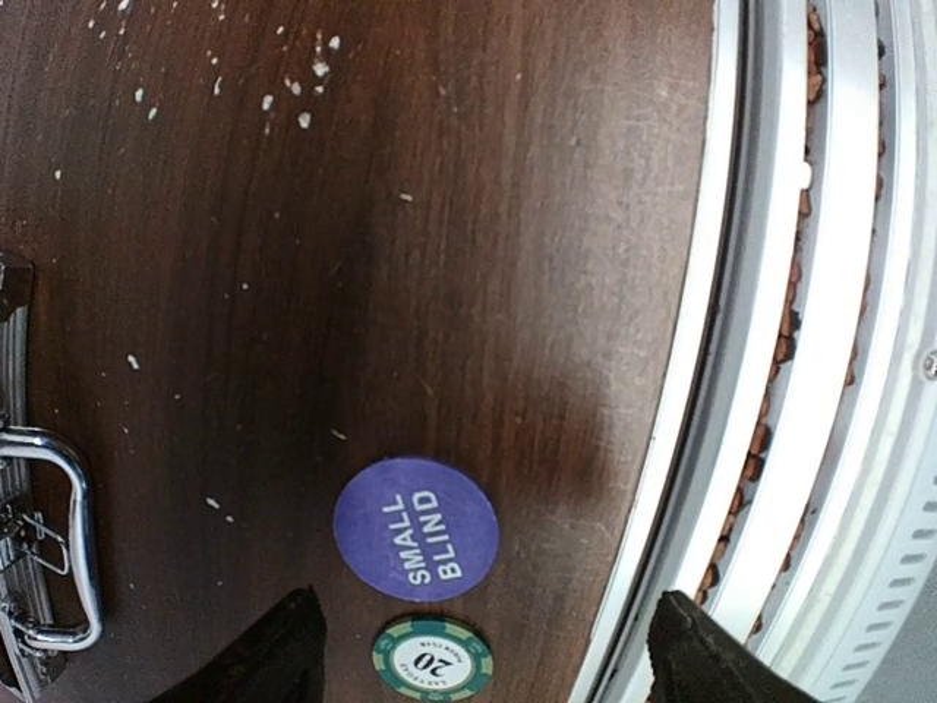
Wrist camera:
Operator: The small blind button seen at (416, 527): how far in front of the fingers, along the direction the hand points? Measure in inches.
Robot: Something like 1.4 inches.
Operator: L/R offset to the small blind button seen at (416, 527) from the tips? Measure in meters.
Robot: 0.019 meters left, approximately.
